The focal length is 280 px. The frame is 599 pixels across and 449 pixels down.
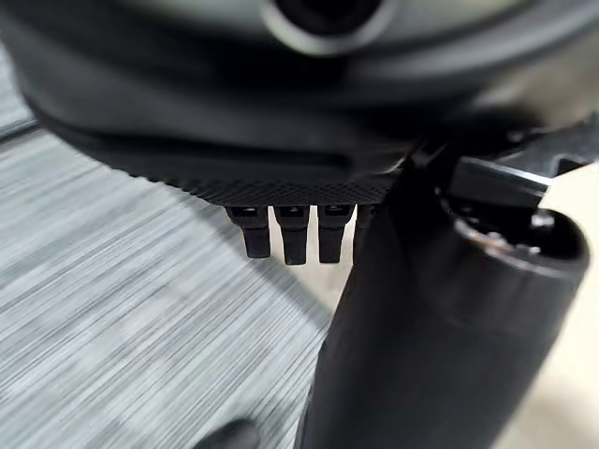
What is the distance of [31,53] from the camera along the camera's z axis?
4.2 cm

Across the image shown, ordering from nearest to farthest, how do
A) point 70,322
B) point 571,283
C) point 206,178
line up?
point 571,283 → point 206,178 → point 70,322

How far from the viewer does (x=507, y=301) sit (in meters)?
0.045

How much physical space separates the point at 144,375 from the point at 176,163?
0.602 metres

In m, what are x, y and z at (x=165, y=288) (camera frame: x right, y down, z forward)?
(-0.309, 0.111, 0.592)

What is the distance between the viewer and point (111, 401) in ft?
1.616

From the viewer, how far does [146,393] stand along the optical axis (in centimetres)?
50.9

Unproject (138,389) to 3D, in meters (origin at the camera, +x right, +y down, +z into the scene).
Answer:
(-0.313, 0.277, 0.510)

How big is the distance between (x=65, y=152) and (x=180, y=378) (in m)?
0.581

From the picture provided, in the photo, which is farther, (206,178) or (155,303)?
(155,303)

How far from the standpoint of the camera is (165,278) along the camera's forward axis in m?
0.600

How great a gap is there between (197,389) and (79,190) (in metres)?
0.504

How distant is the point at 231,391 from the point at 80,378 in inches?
10.35

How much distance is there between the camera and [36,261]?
0.558 m

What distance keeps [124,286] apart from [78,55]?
2.134 ft

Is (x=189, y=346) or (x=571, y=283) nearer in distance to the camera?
(x=571, y=283)

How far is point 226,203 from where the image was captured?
10.0 centimetres

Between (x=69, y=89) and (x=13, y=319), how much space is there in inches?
27.86

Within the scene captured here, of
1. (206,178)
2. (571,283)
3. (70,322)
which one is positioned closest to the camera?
(571,283)

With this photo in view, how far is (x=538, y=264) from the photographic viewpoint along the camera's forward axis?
0.145 feet

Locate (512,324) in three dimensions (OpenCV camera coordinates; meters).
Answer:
(0.032, 0.014, 0.046)

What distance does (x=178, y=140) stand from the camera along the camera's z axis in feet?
0.183
